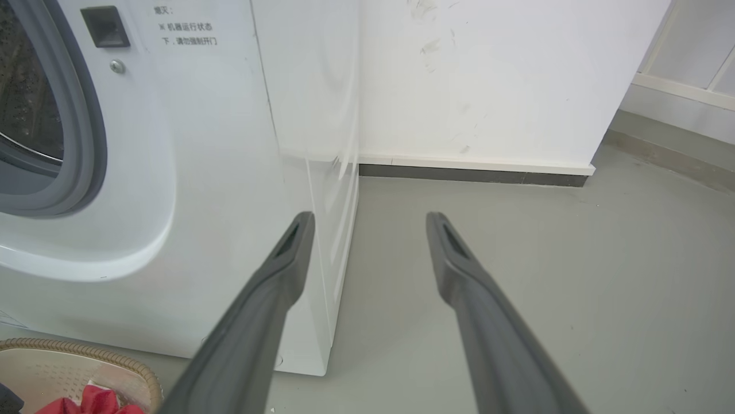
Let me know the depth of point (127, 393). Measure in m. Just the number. 0.363
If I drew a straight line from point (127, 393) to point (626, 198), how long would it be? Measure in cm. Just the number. 121.1
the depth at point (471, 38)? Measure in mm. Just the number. 655
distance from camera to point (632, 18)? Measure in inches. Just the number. 23.4
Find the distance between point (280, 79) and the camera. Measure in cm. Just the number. 18.0
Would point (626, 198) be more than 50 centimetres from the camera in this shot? Yes
